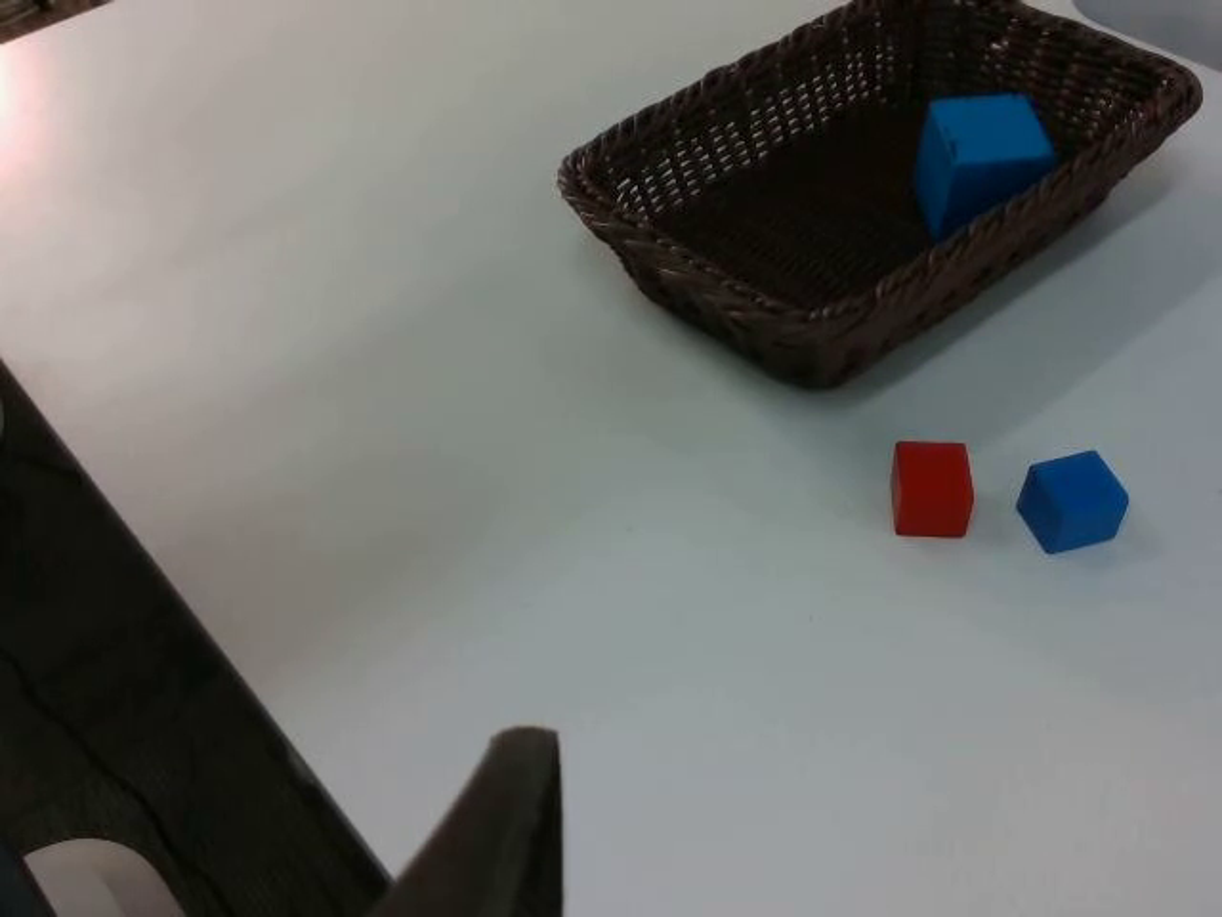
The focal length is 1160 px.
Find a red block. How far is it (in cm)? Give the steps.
Position in the image: (932, 490)
Edge pixels: (933, 442), (933, 537)
Apparent size = 537 - 442 = 95 px
True size: about 4.0 cm
Distance from the camera = focal length * true size / apparent size = 1160 * 4.0 / 95 = 48.8 cm
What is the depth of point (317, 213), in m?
0.67
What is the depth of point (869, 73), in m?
0.67
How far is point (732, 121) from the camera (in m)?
0.62
